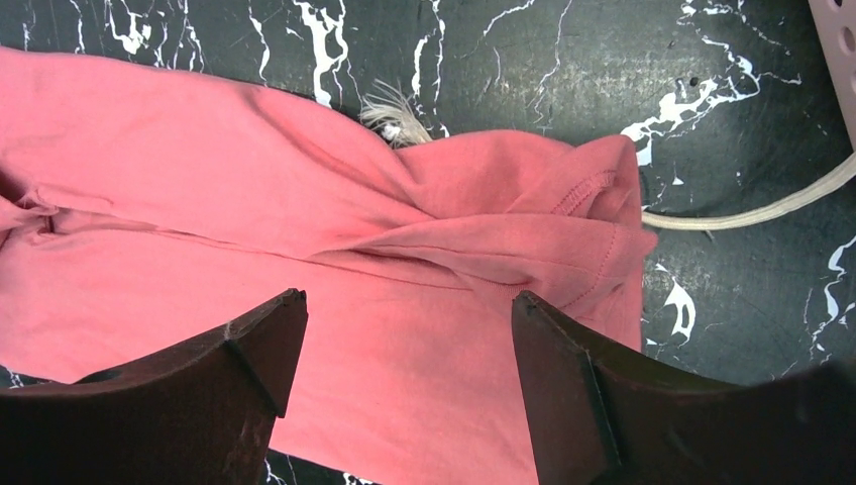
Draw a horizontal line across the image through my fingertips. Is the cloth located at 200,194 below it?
no
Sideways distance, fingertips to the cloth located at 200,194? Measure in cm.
12.5 to the left
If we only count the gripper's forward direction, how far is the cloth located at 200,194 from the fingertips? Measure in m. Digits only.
0.108
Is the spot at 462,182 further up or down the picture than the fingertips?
up
